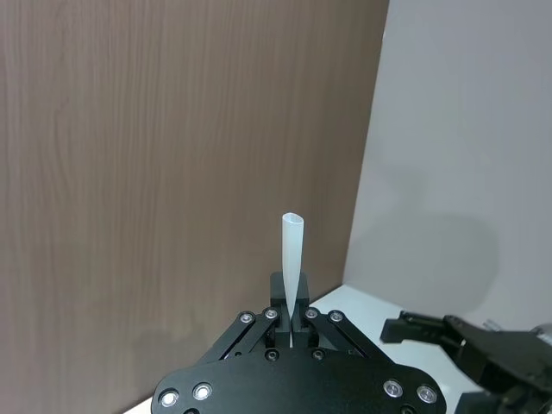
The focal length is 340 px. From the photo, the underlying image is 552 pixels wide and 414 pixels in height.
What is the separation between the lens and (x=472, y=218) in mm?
693

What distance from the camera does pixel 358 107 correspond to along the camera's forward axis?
745 millimetres

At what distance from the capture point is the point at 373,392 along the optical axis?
0.125 meters

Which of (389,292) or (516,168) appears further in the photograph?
(389,292)

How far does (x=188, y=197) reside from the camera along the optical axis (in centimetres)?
44.5

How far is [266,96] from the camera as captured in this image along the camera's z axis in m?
0.512

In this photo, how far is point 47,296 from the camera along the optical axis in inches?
13.27

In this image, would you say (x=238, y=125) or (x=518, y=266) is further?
(x=518, y=266)

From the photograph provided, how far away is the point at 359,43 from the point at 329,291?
0.572 m

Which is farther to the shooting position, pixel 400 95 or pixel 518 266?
pixel 400 95

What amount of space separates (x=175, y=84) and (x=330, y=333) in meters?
0.341

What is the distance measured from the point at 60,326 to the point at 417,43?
789 millimetres

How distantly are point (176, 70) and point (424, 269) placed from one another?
2.173 feet

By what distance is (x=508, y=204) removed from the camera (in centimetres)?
64.8

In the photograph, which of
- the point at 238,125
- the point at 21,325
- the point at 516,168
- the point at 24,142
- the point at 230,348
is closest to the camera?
the point at 230,348

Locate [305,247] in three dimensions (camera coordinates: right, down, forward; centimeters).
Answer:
(6.4, 8.2, 71.5)

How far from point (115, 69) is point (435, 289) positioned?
74.3 centimetres

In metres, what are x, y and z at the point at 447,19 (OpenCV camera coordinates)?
(0.340, -0.375, 0.665)

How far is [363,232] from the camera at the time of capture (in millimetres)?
851

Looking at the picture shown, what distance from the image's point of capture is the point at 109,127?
34.5 cm

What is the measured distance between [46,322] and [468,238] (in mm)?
732

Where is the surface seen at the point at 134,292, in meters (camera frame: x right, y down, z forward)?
(-0.172, 0.103, 0.416)

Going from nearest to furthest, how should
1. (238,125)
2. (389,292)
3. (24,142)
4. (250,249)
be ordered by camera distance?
(24,142) → (238,125) → (250,249) → (389,292)
